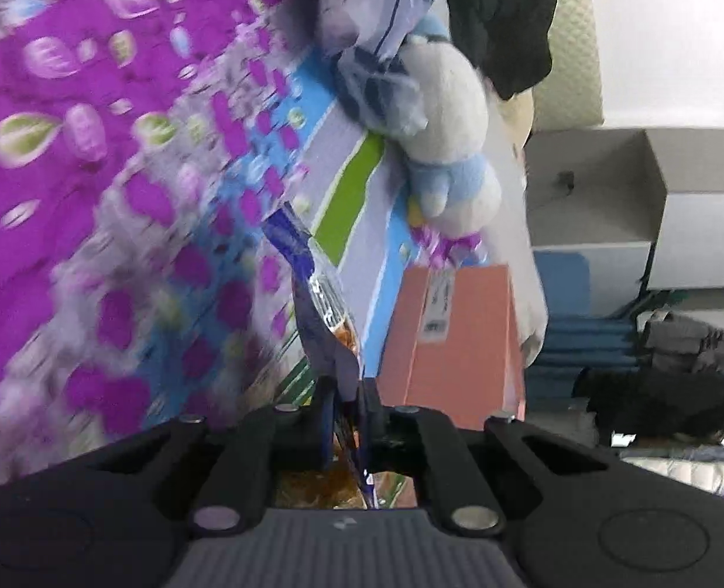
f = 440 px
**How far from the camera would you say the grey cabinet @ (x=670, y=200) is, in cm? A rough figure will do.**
158 centimetres

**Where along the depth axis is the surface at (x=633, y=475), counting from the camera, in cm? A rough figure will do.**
6 centimetres

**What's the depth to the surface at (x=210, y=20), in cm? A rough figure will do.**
20 centimetres

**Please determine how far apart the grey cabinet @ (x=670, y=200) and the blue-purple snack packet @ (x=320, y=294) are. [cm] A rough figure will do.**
205 centimetres

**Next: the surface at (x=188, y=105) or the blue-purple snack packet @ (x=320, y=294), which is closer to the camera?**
the blue-purple snack packet @ (x=320, y=294)

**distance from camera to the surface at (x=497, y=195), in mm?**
482 millimetres

